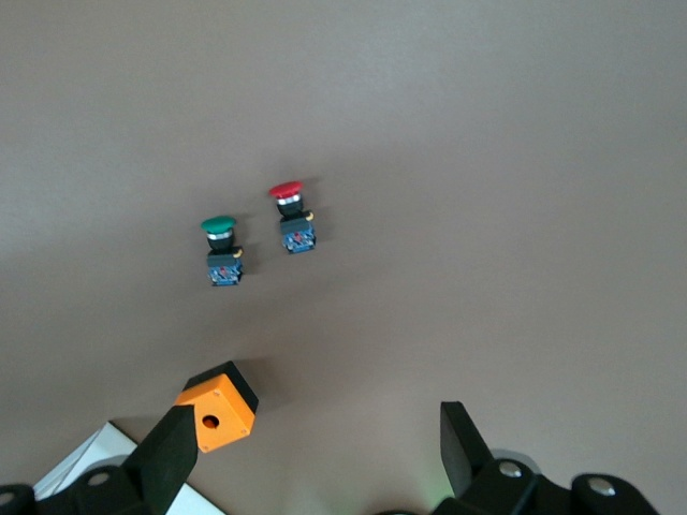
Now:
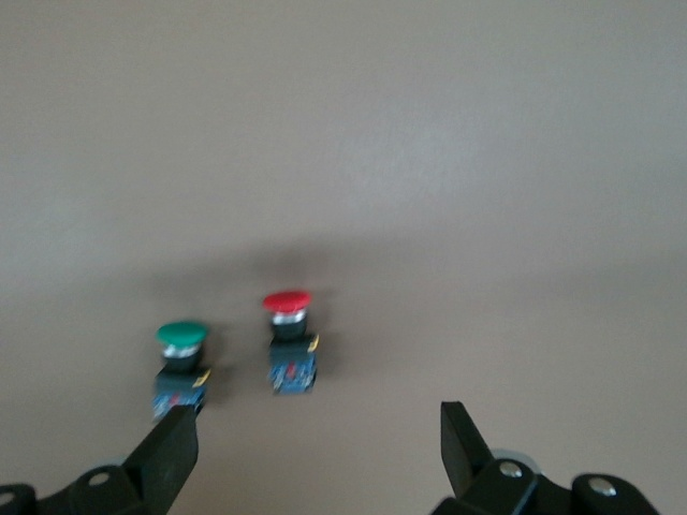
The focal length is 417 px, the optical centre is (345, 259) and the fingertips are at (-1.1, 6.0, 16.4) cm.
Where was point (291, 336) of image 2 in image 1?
[292, 212]
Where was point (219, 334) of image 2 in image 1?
[244, 221]
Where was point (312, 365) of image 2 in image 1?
[312, 230]
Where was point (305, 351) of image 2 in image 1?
[305, 221]
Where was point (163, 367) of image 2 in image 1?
[210, 250]
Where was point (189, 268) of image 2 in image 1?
[213, 177]
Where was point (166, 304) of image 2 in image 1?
[202, 205]
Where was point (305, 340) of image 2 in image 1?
[304, 214]
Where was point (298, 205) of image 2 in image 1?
[283, 118]
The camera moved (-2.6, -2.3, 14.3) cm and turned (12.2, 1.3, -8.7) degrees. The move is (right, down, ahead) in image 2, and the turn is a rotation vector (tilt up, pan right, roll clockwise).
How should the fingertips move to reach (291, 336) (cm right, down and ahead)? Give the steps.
Same point in image 1: (292, 212)
Lens distortion: small
Corrected for the turn = (292, 212) rotated by (-12.2, -1.3, 8.7) degrees = (284, 293)
Parallax in y = 293 − 336 = -43 px
Pixels from centre = 293 − 259 = 34 px
Depth = (focal length × move down − pixels from centre × move ahead) ÷ parallax = (417 × (-2.3) − 34 × 14.3) ÷ (-43) = (-959.1 − 486.2) ÷ (-43) = -1445.3 ÷ (-43) = 33.6 cm
Right of the camera = (x − centre x) × depth ÷ focal length = (291 − 345) × 33.6 ÷ 417 = -4.4 cm
Down from the camera = (y − centre y) × depth ÷ focal length = (336 − 259) × 33.6 ÷ 417 = 6.2 cm
From the fingertips = (right, down, depth) − fingertips = (-4.4, 6.2, 33.6) − (-1.1, 6.0, 16.4) = (-3.3, 0.2, 17.2) cm
Between the fingers? no
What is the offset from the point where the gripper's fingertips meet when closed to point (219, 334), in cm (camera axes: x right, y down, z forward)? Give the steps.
Same point in image 1: (244, 221)
Lens distortion: small
Corrected for the turn = (244, 221) rotated by (-12.2, -1.3, 8.7) degrees = (234, 294)
Parallax in y = 294 − 334 = -40 px
Pixels from centre = 294 − 259 = 35 px
Depth = (focal length × move down − pixels from centre × move ahead) ÷ parallax = (417 × (-2.3) − 35 × 14.3) ÷ (-40) = (-959.1 − 500.5) ÷ (-40) = -1459.6 ÷ (-40) = 36.5 cm
Right of the camera = (x − centre x) × depth ÷ focal length = (219 − 345) × 36.5 ÷ 417 = -11.0 cm
Down from the camera = (y − centre y) × depth ÷ focal length = (334 − 259) × 36.5 ÷ 417 = 6.6 cm
From the fingertips = (right, down, depth) − fingertips = (-11.0, 6.6, 36.5) − (-1.1, 6.0, 16.4) = (-9.9, 0.6, 20.1) cm
Between the fingers? no
